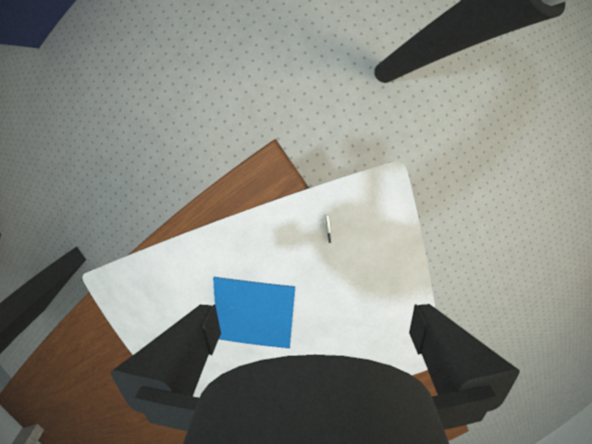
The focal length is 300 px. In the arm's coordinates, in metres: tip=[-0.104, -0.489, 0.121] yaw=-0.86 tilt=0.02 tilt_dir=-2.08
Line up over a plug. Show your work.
Plug: pixel (327, 227)
Going straight down, the gripper lands at: (313, 194)
Error right in the picture ≈ 0.016 m
Error up in the picture ≈ -0.035 m
Picture right, in the arm's axes = (cos(yaw), sin(yaw)) = (cos(-0.86), sin(-0.86)) = (0.652, -0.758)
Picture up, in the arm's axes = (-sin(yaw), cos(yaw)) = (0.758, 0.652)
Move = error right * picture right + error up * picture up = 0.016 * (0.652, -0.758) + (-0.035) * (0.758, 0.652) = (-0.016, -0.035) m
Target = tip + move = (-0.104, -0.489) + (-0.016, -0.035) = (-0.120, -0.524) m
Length of the move = sqrt((-0.016)^2 + (-0.035)^2) = 0.038 m
Lined up before the move (within 0.02 m)? 0.038 >= 0.02, so no
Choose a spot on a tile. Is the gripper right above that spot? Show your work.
Tile: pixel (254, 312)
Going straight down, the gripper lands at: (313, 194)
Error right in the picture ≈ -0.076 m
Error up in the picture ≈ -0.155 m
Picture right, in the arm's axes = (cos(yaw), sin(yaw)) = (cos(-0.86), sin(-0.86)) = (0.652, -0.758)
Picture up, in the arm's axes = (-sin(yaw), cos(yaw)) = (0.758, 0.652)
Move = error right * picture right + error up * picture up = -0.076 * (0.652, -0.758) + (-0.155) * (0.758, 0.652) = (-0.167, -0.043) m
Target = tip + move = (-0.104, -0.489) + (-0.167, -0.043) = (-0.271, -0.532) m
Length of the move = sqrt((-0.167)^2 + (-0.043)^2) = 0.172 m
Lined up (within 0.02 m)? 0.172 >= 0.02, so no
